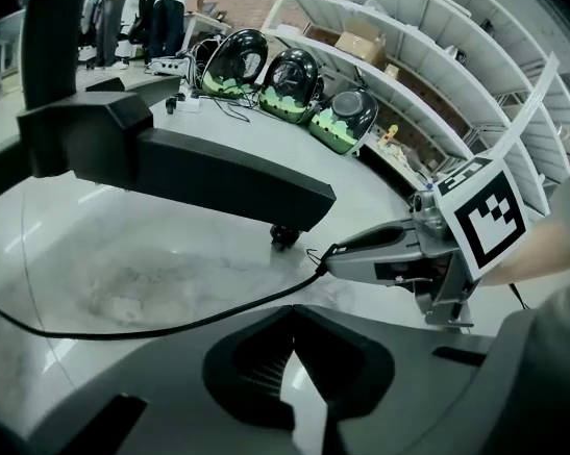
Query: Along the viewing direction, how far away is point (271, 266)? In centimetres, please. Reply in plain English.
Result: The estimated depth of point (271, 266) from the camera is 20.3 centimetres.
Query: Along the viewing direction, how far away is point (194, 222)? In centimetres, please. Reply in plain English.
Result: The estimated depth of point (194, 222) from the camera is 19.3 centimetres.
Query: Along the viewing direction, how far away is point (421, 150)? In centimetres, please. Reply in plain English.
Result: The estimated depth of point (421, 150) from the camera is 118.4 centimetres.
